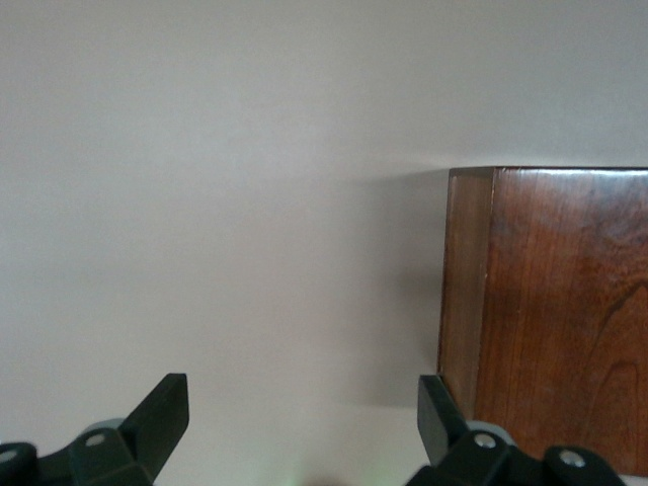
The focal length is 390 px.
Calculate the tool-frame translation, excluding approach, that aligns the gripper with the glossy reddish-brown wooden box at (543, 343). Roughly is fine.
right by 24 cm, then down by 6 cm
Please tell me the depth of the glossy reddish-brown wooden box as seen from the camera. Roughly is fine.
42 cm
